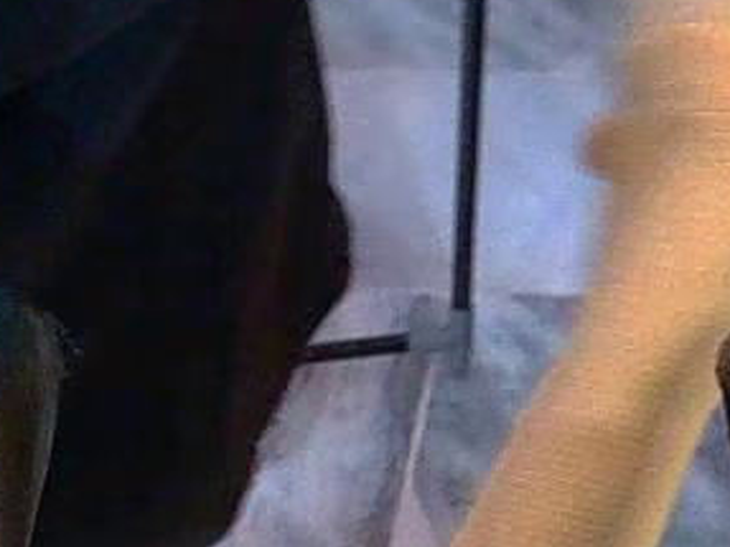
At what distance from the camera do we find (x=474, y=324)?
3.156ft

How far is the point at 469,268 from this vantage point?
975mm

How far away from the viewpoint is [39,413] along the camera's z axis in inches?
3.59

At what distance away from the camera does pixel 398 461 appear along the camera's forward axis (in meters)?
0.884

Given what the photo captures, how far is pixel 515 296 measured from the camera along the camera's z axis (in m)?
0.981

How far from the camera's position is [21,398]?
0.086 m

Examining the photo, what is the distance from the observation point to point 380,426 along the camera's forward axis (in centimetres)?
90.0

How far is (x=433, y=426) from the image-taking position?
903 mm
